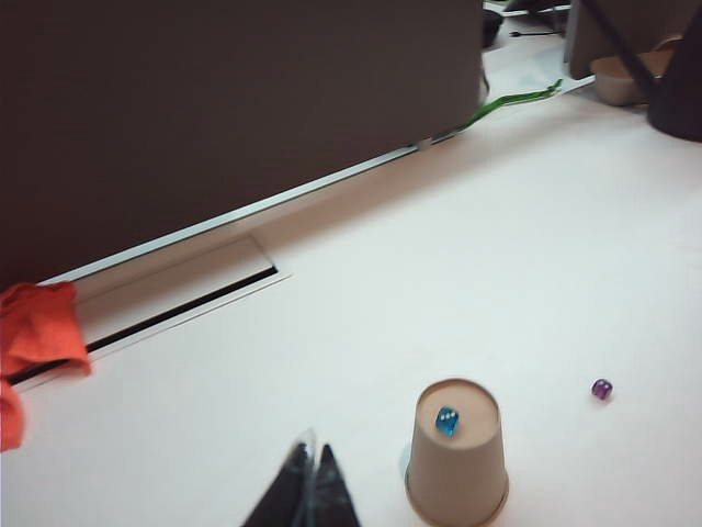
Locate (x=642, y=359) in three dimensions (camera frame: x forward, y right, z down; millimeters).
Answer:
(446, 251, 84)

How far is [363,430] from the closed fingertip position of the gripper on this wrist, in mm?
338

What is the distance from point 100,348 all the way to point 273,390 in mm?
202

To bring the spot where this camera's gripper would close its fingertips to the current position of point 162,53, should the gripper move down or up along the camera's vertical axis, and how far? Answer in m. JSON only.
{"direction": "up", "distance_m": 0.254}

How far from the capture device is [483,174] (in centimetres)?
71.3

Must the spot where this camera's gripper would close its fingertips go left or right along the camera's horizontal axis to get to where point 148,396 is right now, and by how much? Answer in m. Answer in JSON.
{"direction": "left", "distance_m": 0.188}

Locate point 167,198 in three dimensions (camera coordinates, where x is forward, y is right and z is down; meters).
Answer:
(0.600, -0.232, -0.080)

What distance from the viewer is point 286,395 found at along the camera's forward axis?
17.76 inches

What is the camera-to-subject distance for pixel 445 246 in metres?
0.595

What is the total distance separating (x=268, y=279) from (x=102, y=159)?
0.217 m

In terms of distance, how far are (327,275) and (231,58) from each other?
0.261m

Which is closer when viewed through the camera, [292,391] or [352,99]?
[292,391]

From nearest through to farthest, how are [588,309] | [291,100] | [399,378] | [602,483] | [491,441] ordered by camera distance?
1. [491,441]
2. [602,483]
3. [399,378]
4. [588,309]
5. [291,100]

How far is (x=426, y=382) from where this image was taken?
44.9 centimetres

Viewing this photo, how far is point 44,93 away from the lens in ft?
1.567

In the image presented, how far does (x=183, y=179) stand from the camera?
59.8cm

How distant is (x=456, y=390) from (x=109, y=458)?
0.299 metres

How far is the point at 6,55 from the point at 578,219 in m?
0.622

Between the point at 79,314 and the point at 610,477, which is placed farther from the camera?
the point at 79,314

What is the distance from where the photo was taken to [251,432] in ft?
1.398

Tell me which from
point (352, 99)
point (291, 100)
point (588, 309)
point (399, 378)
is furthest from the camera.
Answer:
point (352, 99)

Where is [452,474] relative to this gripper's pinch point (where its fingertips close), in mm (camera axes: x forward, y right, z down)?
(217, 67, 93)

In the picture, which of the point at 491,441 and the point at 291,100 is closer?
the point at 491,441

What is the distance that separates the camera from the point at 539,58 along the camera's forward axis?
40.98 inches

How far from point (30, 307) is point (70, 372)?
0.094 metres

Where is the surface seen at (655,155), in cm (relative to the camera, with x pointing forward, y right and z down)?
(70.9, 41.8, -15.5)

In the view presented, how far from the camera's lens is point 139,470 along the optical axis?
40.9 centimetres
